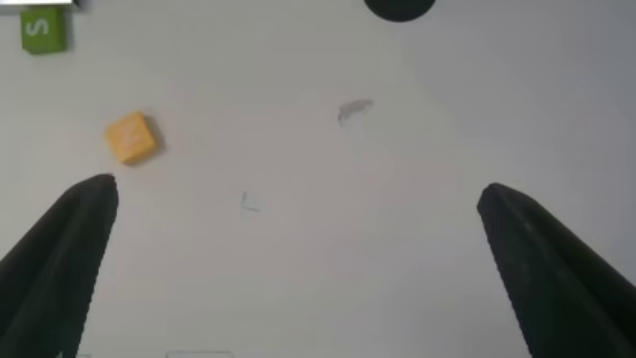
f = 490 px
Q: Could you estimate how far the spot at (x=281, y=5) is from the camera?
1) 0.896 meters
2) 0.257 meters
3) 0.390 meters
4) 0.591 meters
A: 3) 0.390 meters
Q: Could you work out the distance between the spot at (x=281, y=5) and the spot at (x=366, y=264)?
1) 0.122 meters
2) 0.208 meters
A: 2) 0.208 meters
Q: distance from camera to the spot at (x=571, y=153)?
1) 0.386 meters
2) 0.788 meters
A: 1) 0.386 meters
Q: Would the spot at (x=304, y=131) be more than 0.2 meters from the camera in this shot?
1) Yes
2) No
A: 1) Yes
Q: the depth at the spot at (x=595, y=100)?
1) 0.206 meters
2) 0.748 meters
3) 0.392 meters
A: 3) 0.392 meters
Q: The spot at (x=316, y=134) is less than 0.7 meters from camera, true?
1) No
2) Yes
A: 2) Yes
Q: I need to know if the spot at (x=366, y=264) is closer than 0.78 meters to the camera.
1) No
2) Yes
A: 2) Yes
